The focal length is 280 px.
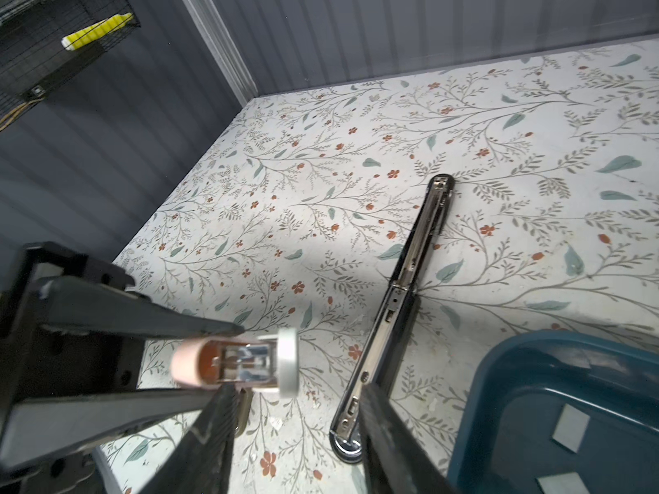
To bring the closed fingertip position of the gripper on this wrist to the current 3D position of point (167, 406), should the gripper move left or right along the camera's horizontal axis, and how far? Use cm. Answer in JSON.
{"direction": "left", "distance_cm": 5.1}

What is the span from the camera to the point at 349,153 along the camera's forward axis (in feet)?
1.52

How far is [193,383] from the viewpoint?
11.4cm

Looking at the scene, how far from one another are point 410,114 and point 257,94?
530mm

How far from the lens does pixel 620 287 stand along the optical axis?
0.25 m

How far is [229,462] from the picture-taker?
0.08m

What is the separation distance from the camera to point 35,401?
9.3 cm

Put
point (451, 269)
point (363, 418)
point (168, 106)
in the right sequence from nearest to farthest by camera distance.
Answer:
point (363, 418) < point (451, 269) < point (168, 106)

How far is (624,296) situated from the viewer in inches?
9.66

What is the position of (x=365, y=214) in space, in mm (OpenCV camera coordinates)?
(46, -42, 380)

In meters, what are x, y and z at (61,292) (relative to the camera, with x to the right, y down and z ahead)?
(-0.113, 0.018, 0.105)

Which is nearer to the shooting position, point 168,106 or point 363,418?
point 363,418

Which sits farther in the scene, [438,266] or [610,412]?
[438,266]

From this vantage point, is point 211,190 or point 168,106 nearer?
point 211,190

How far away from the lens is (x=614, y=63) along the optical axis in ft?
1.24

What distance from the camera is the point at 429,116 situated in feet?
1.46

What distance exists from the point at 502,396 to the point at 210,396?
212mm

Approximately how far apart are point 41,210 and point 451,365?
2.315ft

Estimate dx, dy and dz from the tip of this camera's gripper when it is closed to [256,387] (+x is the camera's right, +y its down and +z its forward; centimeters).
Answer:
(-2.0, 0.9, 2.4)

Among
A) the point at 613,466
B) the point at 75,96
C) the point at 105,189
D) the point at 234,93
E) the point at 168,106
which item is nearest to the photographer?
the point at 613,466

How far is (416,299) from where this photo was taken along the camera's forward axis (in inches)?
11.27

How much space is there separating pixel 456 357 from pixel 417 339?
33 millimetres

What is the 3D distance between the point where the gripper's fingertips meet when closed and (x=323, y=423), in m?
0.19

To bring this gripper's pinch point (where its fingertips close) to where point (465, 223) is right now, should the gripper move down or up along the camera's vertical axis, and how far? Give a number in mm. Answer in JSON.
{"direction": "up", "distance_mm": 73}

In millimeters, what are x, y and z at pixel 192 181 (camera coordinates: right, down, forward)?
(-323, -145, 614)

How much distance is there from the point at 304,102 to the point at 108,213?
49.8cm

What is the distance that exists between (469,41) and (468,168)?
277mm
